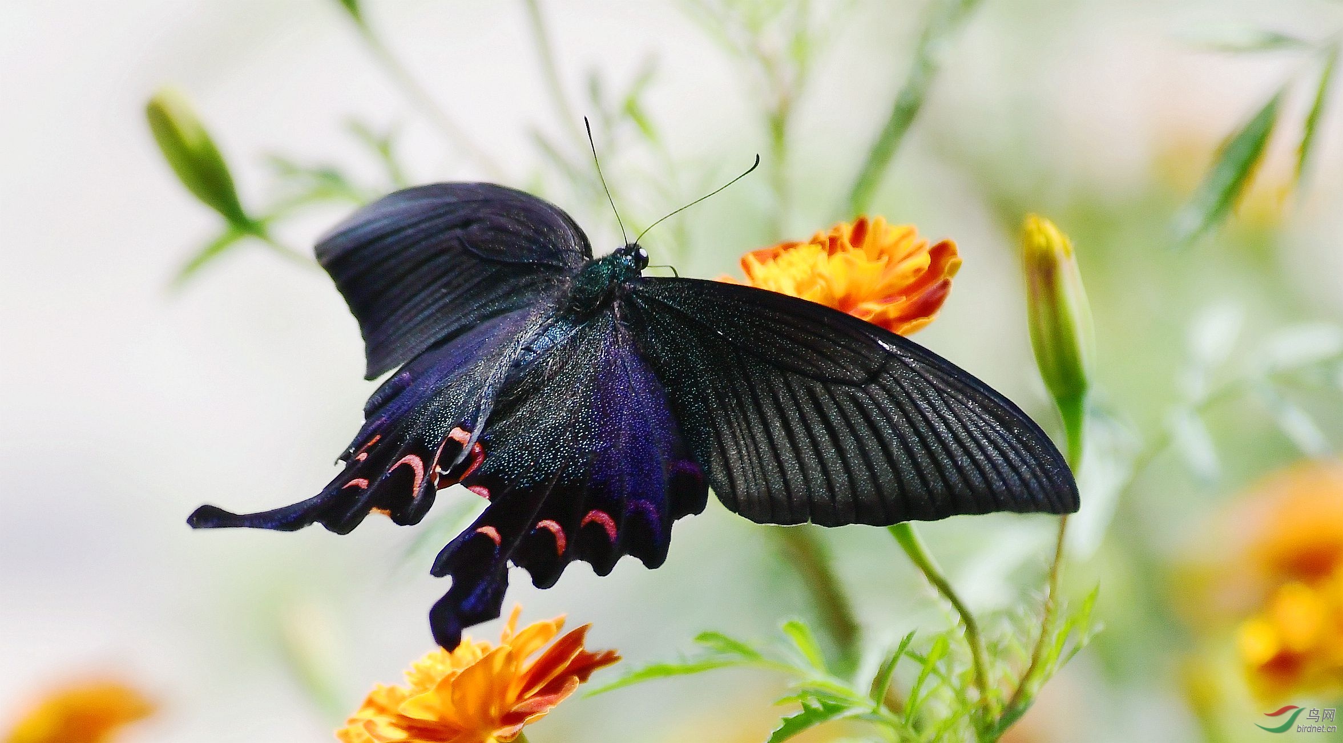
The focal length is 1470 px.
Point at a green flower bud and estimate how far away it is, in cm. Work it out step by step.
Pixel: (1057, 317)
Edges: (1041, 218), (1079, 427)
Size in pixels = sqrt((1079 - 1041)**2 + (427 - 218)**2) = 212 px
Physical size ~ 2.7 cm
Distance = focal length * physical size / size in pixels = 1470 * 2.7 / 212 = 18.7 cm
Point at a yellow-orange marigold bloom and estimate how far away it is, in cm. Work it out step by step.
Pixel: (478, 688)
Edges: (336, 737), (613, 650)
Size in pixels = sqrt((613 - 336)**2 + (737 - 650)**2) = 290 px
Physical size ~ 3.4 cm
Distance = focal length * physical size / size in pixels = 1470 * 3.4 / 290 = 17.2 cm
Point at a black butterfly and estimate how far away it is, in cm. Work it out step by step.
Pixel: (632, 404)
Edges: (370, 371), (1061, 459)
Size in pixels = sqrt((1061 - 370)**2 + (459 - 371)**2) = 697 px
Physical size ~ 9.3 cm
Distance = focal length * physical size / size in pixels = 1470 * 9.3 / 697 = 19.6 cm
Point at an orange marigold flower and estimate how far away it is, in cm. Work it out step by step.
Pixel: (862, 273)
Edges: (723, 278), (948, 278)
Size in pixels = 948 - 723 = 225 px
Physical size ~ 2.9 cm
Distance = focal length * physical size / size in pixels = 1470 * 2.9 / 225 = 18.9 cm
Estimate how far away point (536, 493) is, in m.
0.195
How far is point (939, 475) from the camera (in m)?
0.168
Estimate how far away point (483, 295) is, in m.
0.231
